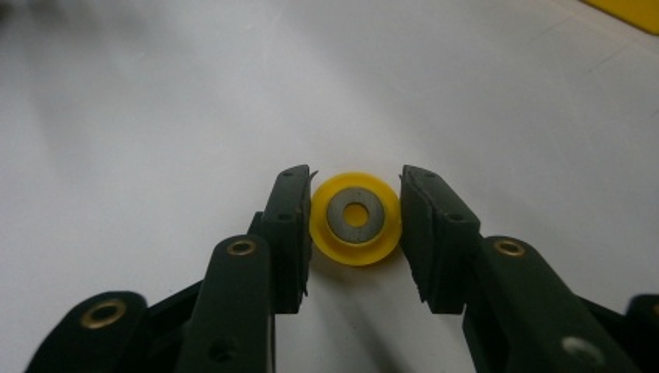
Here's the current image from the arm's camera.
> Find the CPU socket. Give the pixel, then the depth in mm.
I can't find the CPU socket in this picture.
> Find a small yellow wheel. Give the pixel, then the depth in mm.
(356, 218), 92 mm
